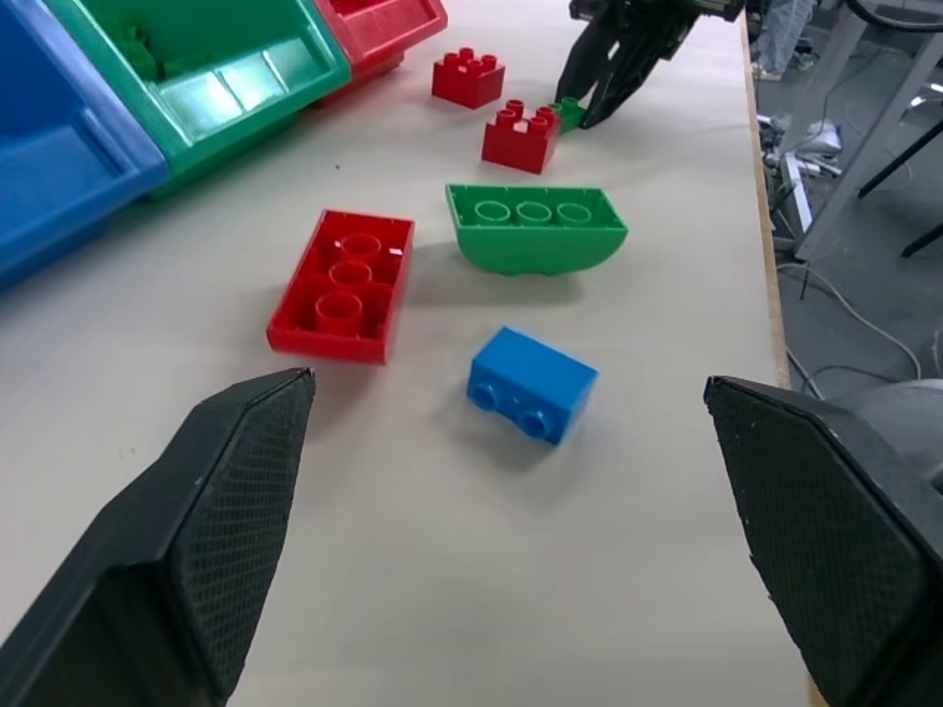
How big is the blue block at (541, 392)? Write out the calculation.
Physical size ≈ 3.2 cm
Edge pixels: (474, 358), (579, 411)
Apparent size = √((579 − 474)² + (411 − 358)²) = 118 px
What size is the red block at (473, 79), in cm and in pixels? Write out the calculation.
Physical size ≈ 4.1 cm
Edge pixels: (433, 67), (501, 87)
Apparent size = √((501 − 433)² + (87 − 67)²) = 71 px
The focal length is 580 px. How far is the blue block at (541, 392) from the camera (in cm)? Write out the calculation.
Depth = focal length × physical size ÷ apparent size = 580 × 3.2 ÷ 118 = 15.7 cm
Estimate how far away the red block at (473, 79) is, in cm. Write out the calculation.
Depth = focal length × physical size ÷ apparent size = 580 × 4.1 ÷ 71 = 33.5 cm
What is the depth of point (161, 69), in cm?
28.5
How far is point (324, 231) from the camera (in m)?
0.192
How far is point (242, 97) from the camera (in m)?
0.231
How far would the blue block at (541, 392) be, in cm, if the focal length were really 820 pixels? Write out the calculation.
Depth = focal length × physical size ÷ apparent size = 820 × 3.2 ÷ 118 = 22.2 cm
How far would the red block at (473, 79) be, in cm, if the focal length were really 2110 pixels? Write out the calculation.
Depth = focal length × physical size ÷ apparent size = 2110 × 4.1 ÷ 71 = 121.8 cm
